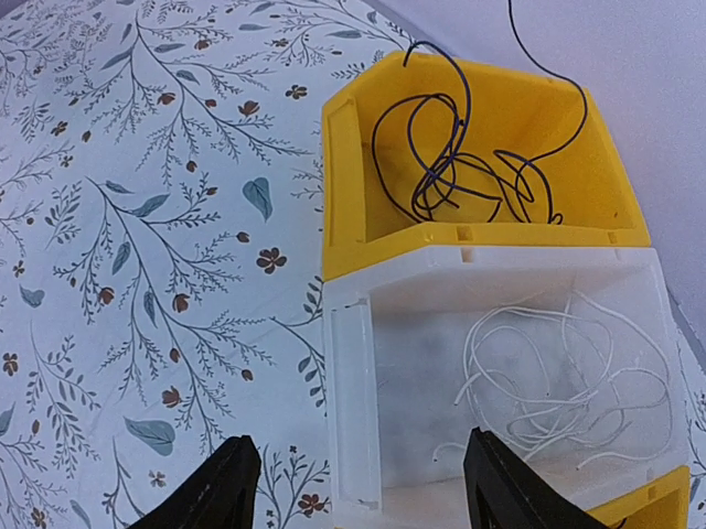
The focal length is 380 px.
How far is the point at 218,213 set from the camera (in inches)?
9.01

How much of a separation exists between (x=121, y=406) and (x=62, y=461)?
6.1 cm

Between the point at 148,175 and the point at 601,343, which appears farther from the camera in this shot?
the point at 148,175

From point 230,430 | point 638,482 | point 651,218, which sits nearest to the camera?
point 638,482

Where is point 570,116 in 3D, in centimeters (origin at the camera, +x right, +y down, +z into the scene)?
(14.7, -9.9, 21.3)

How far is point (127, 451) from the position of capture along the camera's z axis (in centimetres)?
16.9

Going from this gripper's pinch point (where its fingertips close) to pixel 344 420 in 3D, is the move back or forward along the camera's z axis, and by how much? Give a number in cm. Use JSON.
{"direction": "forward", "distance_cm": 6.6}

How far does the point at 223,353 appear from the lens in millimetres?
198

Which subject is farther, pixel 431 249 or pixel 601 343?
pixel 601 343

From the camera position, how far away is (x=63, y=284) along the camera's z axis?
19.8 cm

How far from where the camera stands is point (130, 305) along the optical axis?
0.657 ft

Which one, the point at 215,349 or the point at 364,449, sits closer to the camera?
the point at 364,449

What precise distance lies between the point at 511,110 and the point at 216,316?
22.6cm

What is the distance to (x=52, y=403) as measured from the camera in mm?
170

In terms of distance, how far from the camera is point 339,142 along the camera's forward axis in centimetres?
20.9

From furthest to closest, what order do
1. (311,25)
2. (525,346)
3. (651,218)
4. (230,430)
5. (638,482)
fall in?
1. (311,25)
2. (651,218)
3. (525,346)
4. (230,430)
5. (638,482)

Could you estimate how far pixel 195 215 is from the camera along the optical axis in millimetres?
226

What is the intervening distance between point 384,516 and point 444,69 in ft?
0.748

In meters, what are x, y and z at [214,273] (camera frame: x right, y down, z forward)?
(-0.083, 0.007, 0.214)

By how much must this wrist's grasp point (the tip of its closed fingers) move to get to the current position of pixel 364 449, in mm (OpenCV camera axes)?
(3, 28, 55)

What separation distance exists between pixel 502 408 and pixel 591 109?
198 millimetres

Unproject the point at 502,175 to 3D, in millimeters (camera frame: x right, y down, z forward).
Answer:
(110, -64, 260)

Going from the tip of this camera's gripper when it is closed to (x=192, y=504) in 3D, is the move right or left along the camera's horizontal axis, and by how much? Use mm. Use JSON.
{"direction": "left", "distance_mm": 34}

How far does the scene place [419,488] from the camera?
0.573 ft

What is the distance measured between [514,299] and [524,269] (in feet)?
0.197

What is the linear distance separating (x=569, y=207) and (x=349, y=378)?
18.4cm

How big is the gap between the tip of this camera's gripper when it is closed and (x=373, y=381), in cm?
6.4
